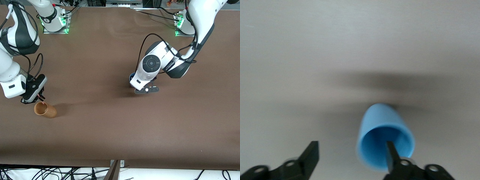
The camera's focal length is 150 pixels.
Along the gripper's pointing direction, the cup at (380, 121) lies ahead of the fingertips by 0.049 m.
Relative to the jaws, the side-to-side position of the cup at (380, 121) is 0.039 m to the right.
